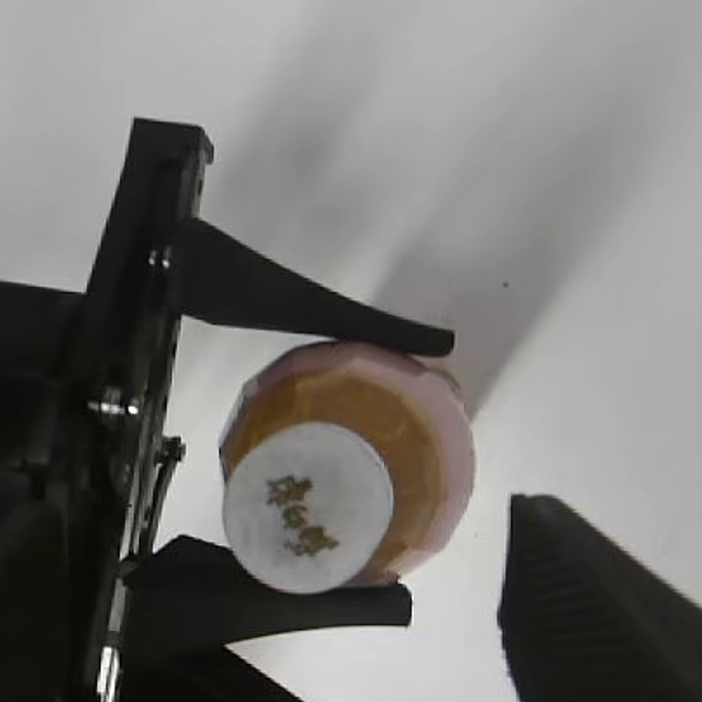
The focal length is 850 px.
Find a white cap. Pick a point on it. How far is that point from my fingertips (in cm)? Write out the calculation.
Where the fingertips would meet: at (285, 564), depth ≈ 12.1 cm
White cap: at (311, 494), depth ≈ 15.1 cm
Forward = object depth − fingertip depth = 15.1 − 12.1 = 3.0 cm
Right of the fingertips ≈ 0.4 cm
Down from the fingertips ≈ -0.6 cm
Straight-line distance = √(forward² + right² + down²) = √(3.0² + 0.4² + (-0.6)²) = 3.1 cm
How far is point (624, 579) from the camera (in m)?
0.093
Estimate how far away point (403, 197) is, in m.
0.363
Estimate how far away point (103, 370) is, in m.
0.201
